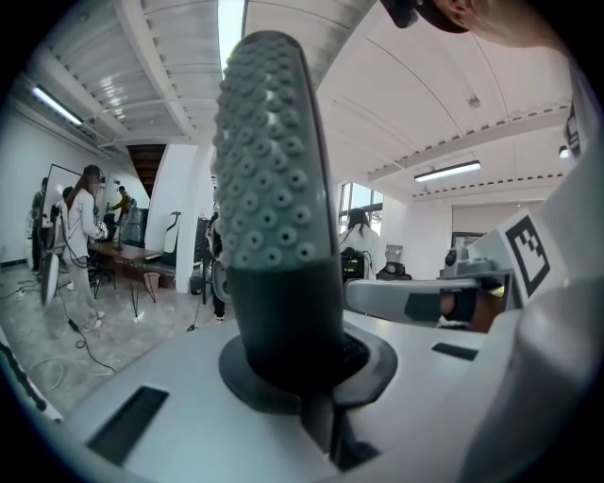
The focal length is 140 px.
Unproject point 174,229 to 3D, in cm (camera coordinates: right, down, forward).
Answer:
(-246.9, -13.4, 218.6)

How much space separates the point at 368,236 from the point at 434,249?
318.4cm

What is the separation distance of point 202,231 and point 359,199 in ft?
19.028

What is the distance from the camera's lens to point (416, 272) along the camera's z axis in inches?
124.76

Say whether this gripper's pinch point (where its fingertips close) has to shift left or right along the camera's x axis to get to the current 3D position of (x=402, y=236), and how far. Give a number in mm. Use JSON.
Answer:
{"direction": "right", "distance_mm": 2943}

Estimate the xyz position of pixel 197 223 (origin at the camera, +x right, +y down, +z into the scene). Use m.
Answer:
(-2.042, -0.265, 2.401)

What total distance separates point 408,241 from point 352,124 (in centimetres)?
343.5

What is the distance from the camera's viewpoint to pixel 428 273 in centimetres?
286.3

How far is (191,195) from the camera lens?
73.92 inches

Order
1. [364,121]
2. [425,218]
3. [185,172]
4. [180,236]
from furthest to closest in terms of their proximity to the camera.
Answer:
[425,218], [185,172], [180,236], [364,121]

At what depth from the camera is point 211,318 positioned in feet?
4.852

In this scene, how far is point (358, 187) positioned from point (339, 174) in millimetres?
3624

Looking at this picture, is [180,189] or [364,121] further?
[180,189]

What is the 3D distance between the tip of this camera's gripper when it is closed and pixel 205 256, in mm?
2152

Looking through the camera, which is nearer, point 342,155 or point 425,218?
point 342,155

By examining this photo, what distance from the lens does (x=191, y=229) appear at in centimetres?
193.2

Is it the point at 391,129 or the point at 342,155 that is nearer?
the point at 391,129

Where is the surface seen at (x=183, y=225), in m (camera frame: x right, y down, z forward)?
(-1.878, -0.170, 1.859)

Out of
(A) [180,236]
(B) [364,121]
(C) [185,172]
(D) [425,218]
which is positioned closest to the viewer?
(B) [364,121]

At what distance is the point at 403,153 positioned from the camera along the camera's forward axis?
6.262 feet

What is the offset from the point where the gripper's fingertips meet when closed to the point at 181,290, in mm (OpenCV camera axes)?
(-2011, 835, 1746)

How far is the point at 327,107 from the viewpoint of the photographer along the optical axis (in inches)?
55.68

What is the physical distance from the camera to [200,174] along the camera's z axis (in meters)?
1.910

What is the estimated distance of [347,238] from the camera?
1.274 meters

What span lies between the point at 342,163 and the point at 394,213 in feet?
8.433

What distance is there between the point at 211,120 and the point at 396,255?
5.295 meters

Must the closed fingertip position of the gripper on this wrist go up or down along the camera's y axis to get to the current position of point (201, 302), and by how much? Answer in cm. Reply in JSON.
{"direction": "down", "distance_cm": 94.3}
